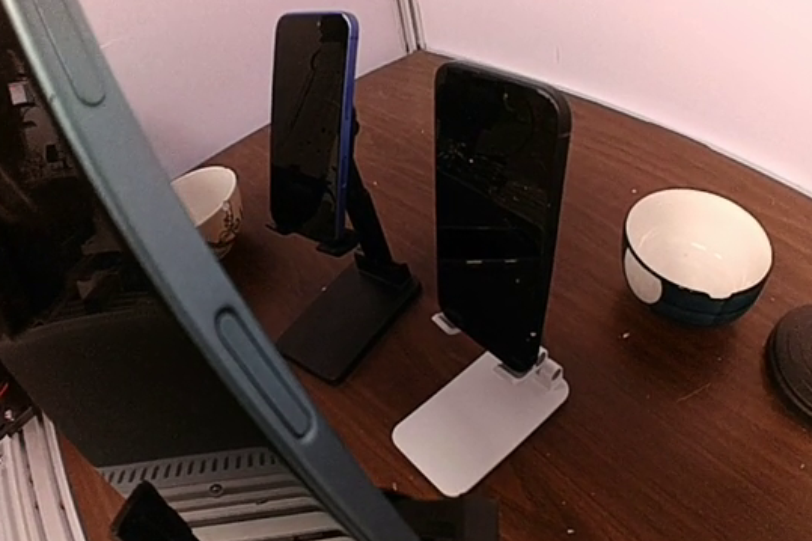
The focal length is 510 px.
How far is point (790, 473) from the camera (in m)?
0.275
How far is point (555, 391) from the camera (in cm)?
33.4
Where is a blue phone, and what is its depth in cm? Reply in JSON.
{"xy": [315, 47], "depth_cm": 26.5}
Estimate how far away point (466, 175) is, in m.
0.224
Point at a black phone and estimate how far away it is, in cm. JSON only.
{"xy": [502, 131], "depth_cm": 19.5}
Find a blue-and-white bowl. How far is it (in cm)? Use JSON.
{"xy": [696, 255], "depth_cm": 37.4}
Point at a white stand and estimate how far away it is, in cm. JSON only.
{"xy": [455, 439], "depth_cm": 32.0}
